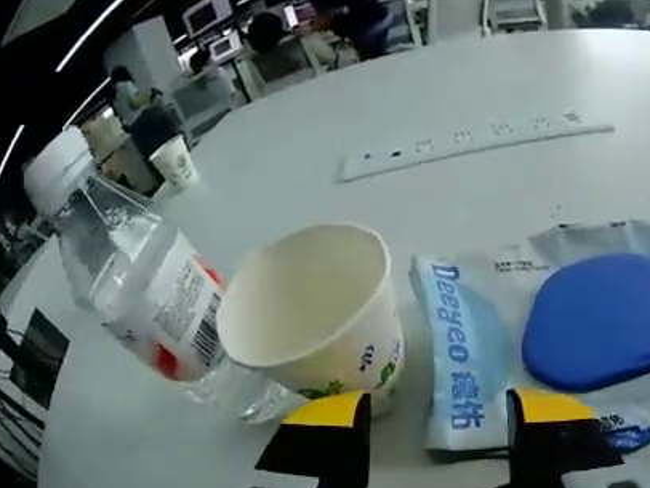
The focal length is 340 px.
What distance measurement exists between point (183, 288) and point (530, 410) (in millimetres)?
133

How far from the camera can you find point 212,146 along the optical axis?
2.349ft

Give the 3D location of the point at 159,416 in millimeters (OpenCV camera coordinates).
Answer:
(-143, 130, 222)

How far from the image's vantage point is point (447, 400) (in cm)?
13.1

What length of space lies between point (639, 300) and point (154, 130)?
351.5cm

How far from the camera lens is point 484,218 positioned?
224 millimetres

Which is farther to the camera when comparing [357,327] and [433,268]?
[433,268]

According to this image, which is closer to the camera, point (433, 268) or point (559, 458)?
point (559, 458)

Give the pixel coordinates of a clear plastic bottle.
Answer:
(141, 276)

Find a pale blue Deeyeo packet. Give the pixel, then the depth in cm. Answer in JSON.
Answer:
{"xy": [463, 352], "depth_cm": 14.5}

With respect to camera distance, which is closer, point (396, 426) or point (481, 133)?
point (396, 426)

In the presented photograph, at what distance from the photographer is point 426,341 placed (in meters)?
0.176

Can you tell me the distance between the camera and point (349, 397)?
10.4 centimetres

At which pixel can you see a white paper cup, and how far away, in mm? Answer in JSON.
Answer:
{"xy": [312, 320], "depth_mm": 155}

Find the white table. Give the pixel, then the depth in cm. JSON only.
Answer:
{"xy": [589, 80], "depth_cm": 32.9}

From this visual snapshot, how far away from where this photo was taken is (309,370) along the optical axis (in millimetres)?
112

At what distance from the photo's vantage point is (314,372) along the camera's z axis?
0.370 feet

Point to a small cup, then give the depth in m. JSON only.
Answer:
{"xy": [173, 162], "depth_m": 0.530}

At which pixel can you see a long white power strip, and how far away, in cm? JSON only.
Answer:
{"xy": [468, 144], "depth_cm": 30.5}

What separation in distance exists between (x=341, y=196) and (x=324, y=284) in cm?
18.2

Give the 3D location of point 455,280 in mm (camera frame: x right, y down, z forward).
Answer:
(70, 20, 173)

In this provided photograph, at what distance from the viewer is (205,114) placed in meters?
2.509

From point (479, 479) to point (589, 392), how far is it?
0.216ft
